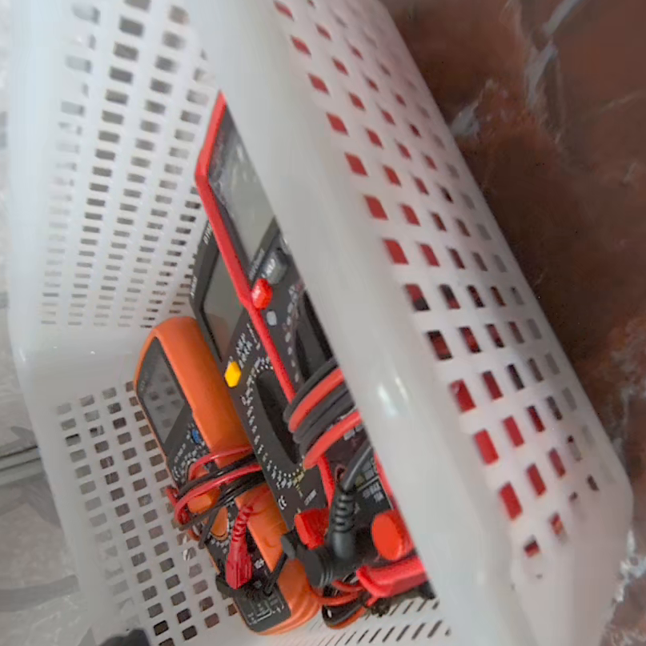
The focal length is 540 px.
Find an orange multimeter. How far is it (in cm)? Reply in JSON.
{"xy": [220, 496], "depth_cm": 27.9}
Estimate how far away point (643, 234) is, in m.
0.150
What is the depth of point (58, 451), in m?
0.343
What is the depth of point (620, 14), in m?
0.143
